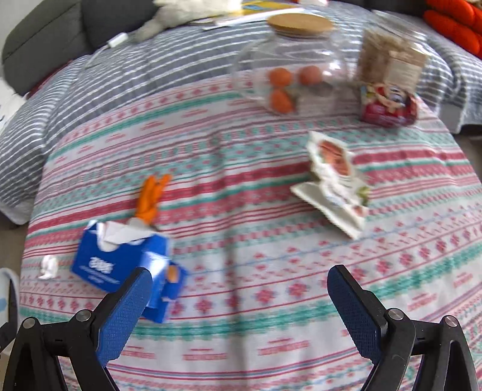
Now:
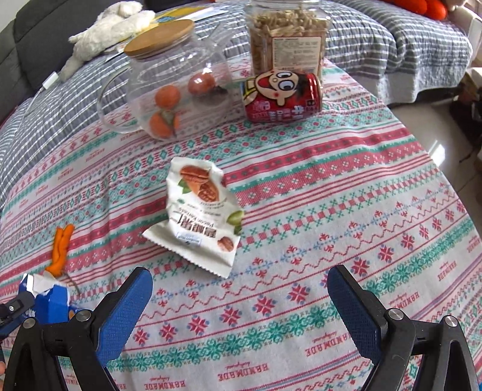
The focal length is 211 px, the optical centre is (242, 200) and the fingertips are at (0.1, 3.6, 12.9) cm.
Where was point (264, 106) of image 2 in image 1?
[378, 110]
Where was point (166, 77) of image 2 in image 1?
[295, 59]
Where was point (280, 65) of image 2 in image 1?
[389, 80]
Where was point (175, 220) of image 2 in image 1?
[325, 183]
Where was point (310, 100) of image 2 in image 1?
[410, 114]
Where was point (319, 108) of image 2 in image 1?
[413, 122]
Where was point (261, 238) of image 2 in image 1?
[379, 212]
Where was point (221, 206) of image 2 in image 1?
[352, 180]
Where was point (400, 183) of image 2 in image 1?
[460, 193]
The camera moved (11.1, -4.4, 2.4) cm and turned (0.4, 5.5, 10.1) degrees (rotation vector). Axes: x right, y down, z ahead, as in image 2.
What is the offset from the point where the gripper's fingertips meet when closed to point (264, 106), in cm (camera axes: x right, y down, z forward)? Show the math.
Same point in image 1: (378, 110)
Lens distortion: too large to triangulate
Depth ≈ 20.2 cm
Right of the camera ≈ 2.3 cm
Down from the camera ≈ -9.7 cm
From the fingertips = (right, down, depth) - fingertips = (2.3, -9.7, 20.2) - (0.1, 3.6, 12.9) = (2.2, -13.3, 7.3) cm
Would the fingertips close on that exact spot? no
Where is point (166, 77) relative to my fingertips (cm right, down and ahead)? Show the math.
Same point in image 1: (295, 59)
Lens distortion: too large to triangulate
Depth ≈ 19.1 cm
Right of the camera ≈ -8.2 cm
Down from the camera ≈ -13.3 cm
From the fingertips = (right, down, depth) - fingertips = (-8.2, -13.3, 19.1) - (0.1, 3.6, 12.9) = (-8.3, -16.9, 6.2) cm
Would the fingertips close on that exact spot? no
